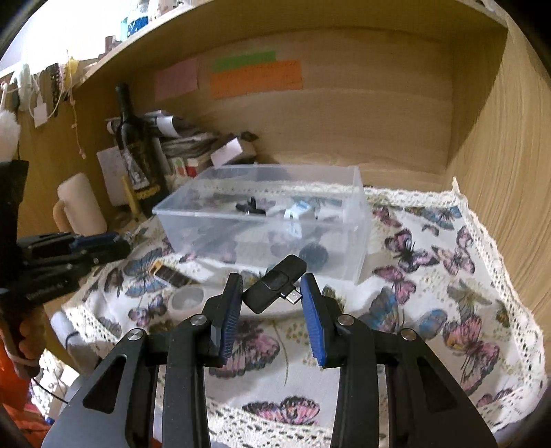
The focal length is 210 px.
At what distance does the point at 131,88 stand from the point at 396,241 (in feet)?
2.388

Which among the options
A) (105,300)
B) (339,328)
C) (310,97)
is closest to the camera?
(339,328)

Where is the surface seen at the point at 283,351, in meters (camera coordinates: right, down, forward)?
(0.012, 0.105, 0.162)

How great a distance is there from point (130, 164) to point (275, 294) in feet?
1.233

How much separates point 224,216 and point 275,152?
28.1cm

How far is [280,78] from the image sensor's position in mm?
343

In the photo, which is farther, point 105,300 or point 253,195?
point 253,195

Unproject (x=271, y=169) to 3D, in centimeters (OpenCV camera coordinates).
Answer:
(0.3, -9.7, 34.0)

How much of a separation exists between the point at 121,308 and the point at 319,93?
18.73 inches

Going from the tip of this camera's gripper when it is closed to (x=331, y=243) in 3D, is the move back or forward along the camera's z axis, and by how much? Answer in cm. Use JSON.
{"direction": "forward", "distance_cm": 6.6}

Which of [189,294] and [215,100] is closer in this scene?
[189,294]

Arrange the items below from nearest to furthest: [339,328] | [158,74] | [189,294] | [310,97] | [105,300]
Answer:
[339,328] < [189,294] < [105,300] < [310,97] < [158,74]

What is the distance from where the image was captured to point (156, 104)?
0.439 meters

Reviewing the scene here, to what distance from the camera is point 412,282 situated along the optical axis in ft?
0.644

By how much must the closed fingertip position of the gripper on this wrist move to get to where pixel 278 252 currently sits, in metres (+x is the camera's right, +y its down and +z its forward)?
(0.008, -0.012, 0.095)

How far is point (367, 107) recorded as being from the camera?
0.327m

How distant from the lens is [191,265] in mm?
262

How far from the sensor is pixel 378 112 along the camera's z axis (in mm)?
325

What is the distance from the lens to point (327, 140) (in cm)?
39.4

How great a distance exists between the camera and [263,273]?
9.35 inches

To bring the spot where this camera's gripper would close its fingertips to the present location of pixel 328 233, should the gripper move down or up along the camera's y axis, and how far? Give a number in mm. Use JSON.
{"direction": "up", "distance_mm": 32}

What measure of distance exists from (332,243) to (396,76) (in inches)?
13.89

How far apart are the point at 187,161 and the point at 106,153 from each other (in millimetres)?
219

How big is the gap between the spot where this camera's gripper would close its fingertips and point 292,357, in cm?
7.9

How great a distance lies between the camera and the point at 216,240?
24.3 centimetres

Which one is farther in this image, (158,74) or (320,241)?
(158,74)

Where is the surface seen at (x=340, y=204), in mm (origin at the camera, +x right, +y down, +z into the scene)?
(121, -42, 349)
